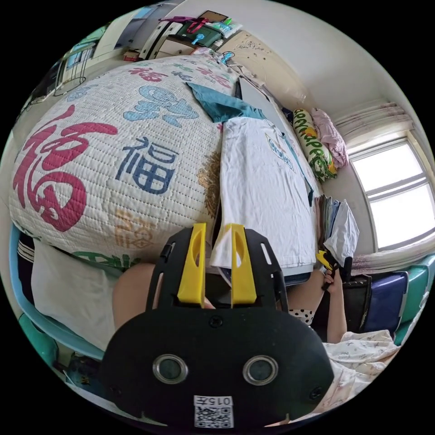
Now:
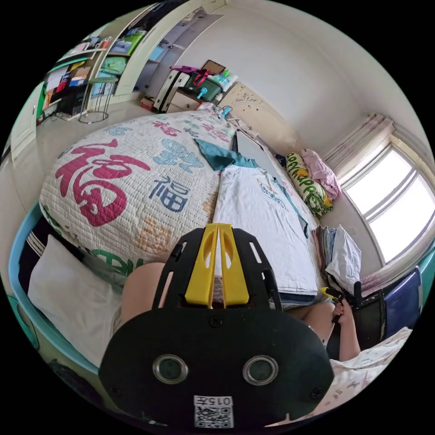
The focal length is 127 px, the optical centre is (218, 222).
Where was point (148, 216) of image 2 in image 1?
[119, 207]
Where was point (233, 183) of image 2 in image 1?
[239, 138]
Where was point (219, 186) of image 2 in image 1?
[221, 143]
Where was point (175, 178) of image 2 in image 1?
[156, 138]
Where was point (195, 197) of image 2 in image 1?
[186, 164]
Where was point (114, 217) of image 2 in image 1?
[77, 218]
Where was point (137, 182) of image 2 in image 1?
[96, 158]
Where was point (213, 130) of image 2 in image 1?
[211, 74]
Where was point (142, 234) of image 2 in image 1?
[117, 232]
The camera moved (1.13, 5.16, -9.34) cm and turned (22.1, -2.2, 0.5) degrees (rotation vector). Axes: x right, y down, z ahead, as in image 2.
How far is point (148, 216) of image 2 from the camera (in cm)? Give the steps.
Same point in image 1: (119, 207)
Lens distortion: too large to triangulate
Depth ≈ 24.4 cm
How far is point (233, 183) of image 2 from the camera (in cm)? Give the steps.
Same point in image 1: (239, 138)
Lens distortion: too large to triangulate
Depth ≈ 48.6 cm
